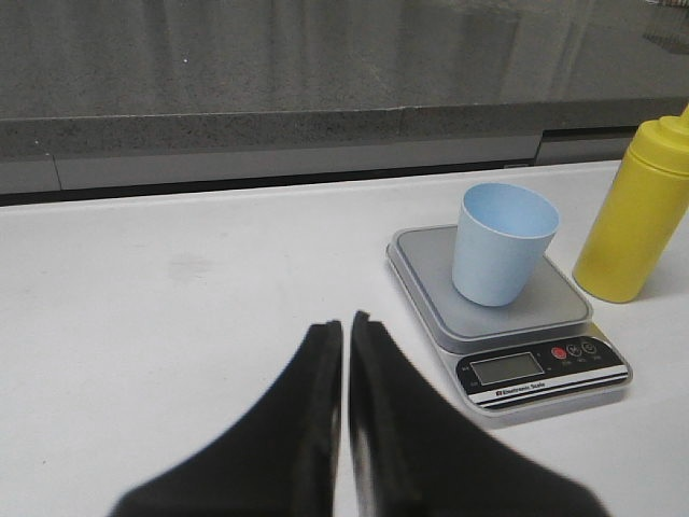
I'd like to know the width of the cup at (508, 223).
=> About 0.064 m.
